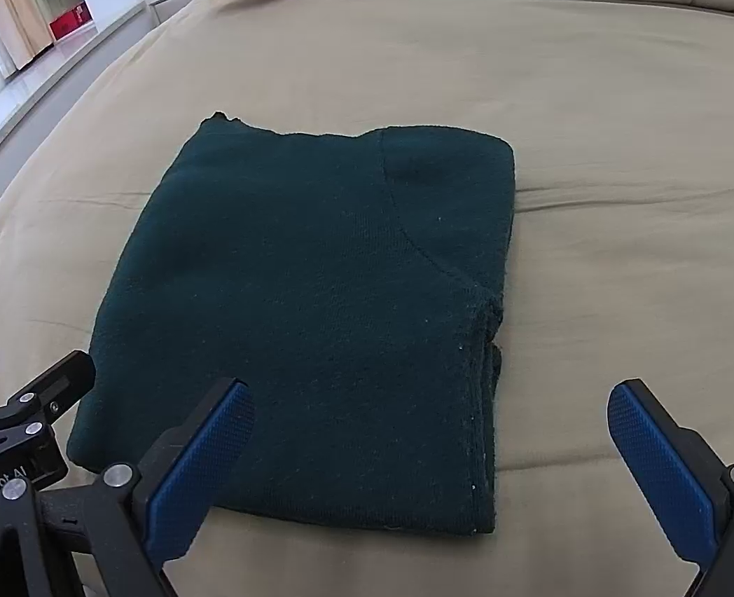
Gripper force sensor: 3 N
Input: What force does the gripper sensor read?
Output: The gripper force sensor reads 3 N.
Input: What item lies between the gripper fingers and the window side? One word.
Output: Garment
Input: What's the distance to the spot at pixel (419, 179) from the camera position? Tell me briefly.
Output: It's roughly 264 mm from the lens.
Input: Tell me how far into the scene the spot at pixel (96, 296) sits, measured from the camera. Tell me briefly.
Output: That's 294 mm.
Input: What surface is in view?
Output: A beige cloth-covered surface
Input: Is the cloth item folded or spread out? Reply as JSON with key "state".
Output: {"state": "folded"}
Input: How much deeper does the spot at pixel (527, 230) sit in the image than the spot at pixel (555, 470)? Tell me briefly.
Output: 78 mm more distance.
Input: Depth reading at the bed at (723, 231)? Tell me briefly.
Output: It's roughly 212 mm from the lens.
